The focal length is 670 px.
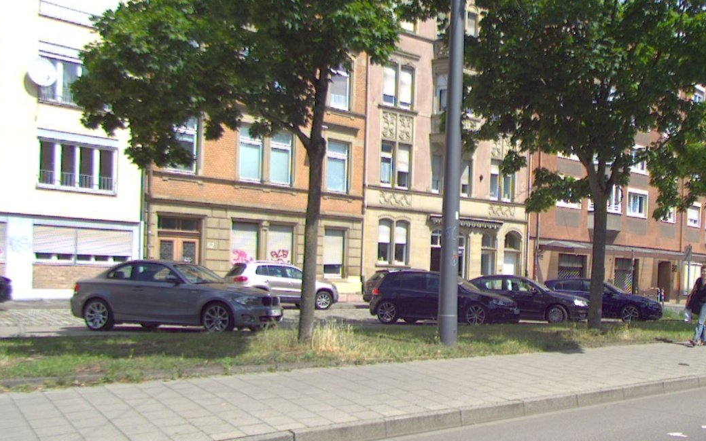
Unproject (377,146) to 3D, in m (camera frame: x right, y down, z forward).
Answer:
(1.22, -3.23, 31.45)

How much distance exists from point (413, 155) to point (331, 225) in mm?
5438

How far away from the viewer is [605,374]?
957 cm

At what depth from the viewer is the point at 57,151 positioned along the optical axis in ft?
95.8

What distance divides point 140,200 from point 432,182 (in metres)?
14.0

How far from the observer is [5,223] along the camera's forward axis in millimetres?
23545

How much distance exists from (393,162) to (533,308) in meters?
14.4

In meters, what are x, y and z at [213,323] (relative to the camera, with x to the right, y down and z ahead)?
(-2.57, 1.88, 13.11)

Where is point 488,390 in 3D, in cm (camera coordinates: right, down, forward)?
(169, 204, 818)

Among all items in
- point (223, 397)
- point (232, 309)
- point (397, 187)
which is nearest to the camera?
point (223, 397)

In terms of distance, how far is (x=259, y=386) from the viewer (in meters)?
7.97

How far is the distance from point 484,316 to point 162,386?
1057 centimetres

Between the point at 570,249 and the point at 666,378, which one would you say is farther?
the point at 570,249

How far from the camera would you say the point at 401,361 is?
10174 mm

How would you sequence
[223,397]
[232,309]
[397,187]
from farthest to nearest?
[397,187]
[232,309]
[223,397]

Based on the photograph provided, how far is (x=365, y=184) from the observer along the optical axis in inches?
1217

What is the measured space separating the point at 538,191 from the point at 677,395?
10.5 meters

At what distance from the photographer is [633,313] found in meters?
20.1

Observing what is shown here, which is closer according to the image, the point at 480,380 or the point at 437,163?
the point at 480,380

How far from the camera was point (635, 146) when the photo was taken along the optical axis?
14.9 metres

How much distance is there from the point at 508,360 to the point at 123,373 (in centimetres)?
561

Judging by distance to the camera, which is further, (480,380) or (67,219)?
(67,219)

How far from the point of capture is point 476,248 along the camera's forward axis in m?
33.8
